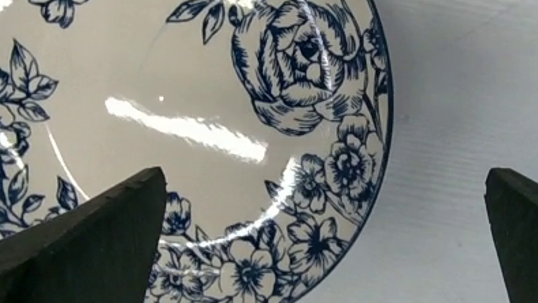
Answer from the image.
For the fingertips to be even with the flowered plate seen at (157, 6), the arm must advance 10.7cm.
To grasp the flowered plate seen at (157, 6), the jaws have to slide left.
